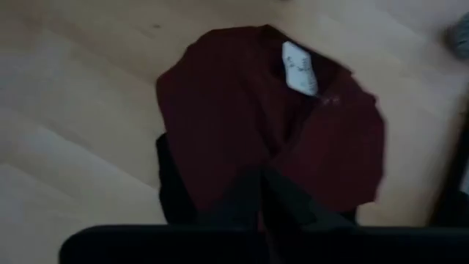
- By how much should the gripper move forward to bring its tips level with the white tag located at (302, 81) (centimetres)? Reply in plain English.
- Counting only the direction the gripper points, the white tag located at (302, 81) is ahead of the jaw tips by 12.8 cm.
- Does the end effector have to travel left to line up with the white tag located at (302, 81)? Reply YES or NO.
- NO
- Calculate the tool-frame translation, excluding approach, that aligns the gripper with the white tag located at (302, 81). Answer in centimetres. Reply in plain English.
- Aligning the claw with the white tag located at (302, 81) in the gripper's own frame takes 5.0 cm to the right and 2.3 cm up.
